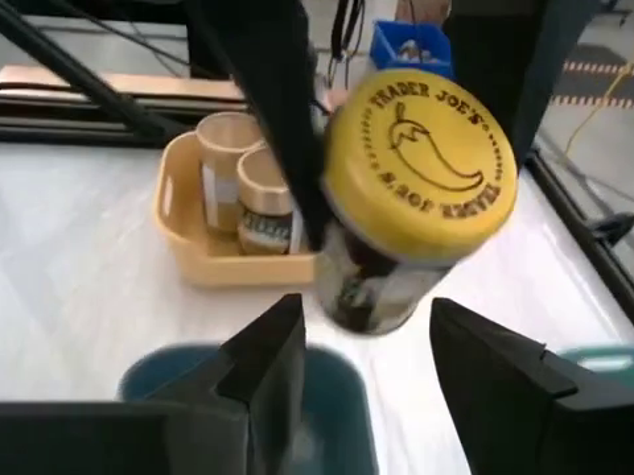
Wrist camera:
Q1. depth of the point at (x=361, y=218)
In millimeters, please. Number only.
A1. 87

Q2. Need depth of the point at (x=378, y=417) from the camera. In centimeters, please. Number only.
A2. 33.7

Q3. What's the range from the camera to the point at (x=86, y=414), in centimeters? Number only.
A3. 3.4

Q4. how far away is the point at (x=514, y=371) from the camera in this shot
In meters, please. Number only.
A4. 0.067

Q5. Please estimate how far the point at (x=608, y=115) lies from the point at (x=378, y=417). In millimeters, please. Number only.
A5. 3229

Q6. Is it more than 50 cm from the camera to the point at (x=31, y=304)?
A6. no

